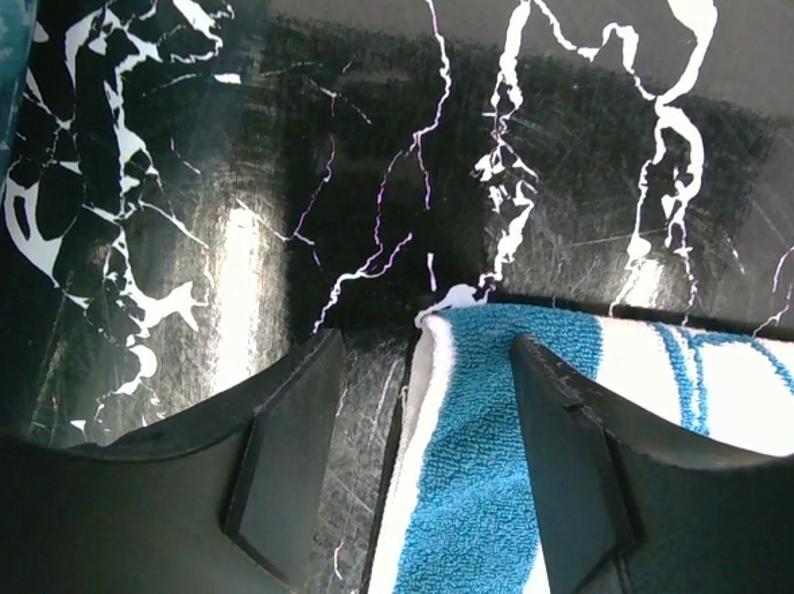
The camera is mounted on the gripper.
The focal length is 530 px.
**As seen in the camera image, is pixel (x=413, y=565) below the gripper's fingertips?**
yes

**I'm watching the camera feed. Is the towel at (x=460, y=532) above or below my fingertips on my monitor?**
below

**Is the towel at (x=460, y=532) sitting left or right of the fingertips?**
right

